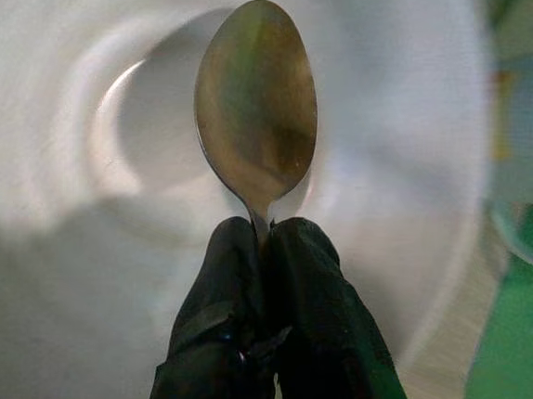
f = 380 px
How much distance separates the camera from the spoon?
The spoon sits about 11.2cm away.
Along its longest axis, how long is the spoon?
About 6.1cm, I think.
